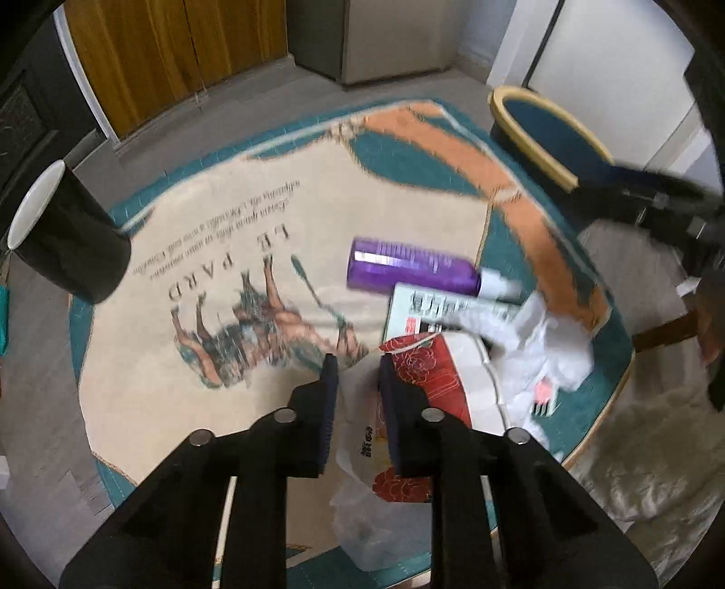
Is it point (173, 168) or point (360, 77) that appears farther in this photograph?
point (360, 77)

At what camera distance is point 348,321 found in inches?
7.37

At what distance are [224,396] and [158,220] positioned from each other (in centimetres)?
17.6

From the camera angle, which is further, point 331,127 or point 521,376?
point 331,127

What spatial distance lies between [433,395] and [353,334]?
7.9cm

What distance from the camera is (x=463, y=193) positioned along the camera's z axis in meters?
0.235

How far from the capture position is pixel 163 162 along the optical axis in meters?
0.537

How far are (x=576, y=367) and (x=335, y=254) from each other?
0.643ft

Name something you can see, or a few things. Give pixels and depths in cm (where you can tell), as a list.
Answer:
- purple spray bottle [409, 271]: 17.6 cm
- white printed box [446, 311]: 16.5 cm
- bin [529, 136]
- black cup [68, 240]

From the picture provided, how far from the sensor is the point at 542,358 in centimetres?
13.1

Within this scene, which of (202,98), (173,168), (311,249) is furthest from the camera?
(202,98)

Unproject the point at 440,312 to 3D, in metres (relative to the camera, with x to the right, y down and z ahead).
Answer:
(0.049, 0.009, 0.165)

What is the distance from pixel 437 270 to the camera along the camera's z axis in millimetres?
176

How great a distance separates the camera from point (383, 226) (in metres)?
0.217

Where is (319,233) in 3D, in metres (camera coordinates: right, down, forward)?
(-0.031, -0.049, 0.211)

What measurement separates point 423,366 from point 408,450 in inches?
2.49

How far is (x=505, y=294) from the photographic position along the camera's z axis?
0.181 m

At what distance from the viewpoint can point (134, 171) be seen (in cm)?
52.7
